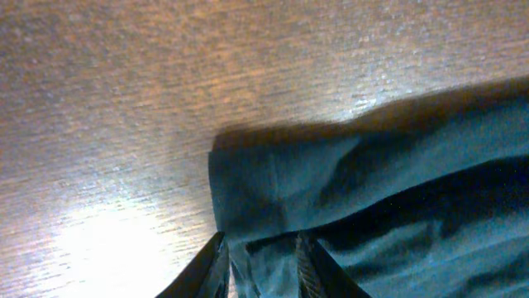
Q1. Is the T-shirt near (397, 165) on the gripper's line, within 3 cm?
A1. No

